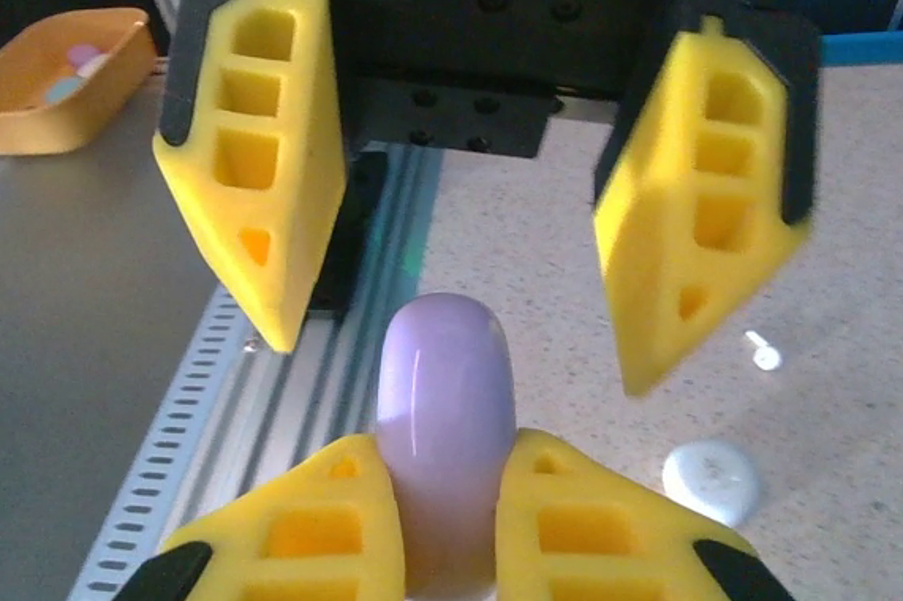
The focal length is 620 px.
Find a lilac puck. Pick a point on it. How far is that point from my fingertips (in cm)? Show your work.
Where the fingertips would meet: pixel (449, 473), depth ≈ 9.3 cm
Lilac puck: pixel (442, 412), depth ≈ 8.1 cm
Ahead = object depth − fingertip depth = 8.1 − 9.3 = -1.2 cm
Right of the fingertips ≈ -0.1 cm
Down from the fingertips ≈ -1.3 cm
Total distance = √(ahead² + right² + down²) = √((-1.2)² + (-0.1)² + (-1.3)²) = 1.8 cm
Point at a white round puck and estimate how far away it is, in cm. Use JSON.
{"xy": [712, 480], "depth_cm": 33.7}
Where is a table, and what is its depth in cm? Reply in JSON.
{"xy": [880, 253], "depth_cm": 45.6}
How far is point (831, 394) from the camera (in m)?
0.38
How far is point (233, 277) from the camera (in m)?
0.10
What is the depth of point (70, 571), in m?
0.37
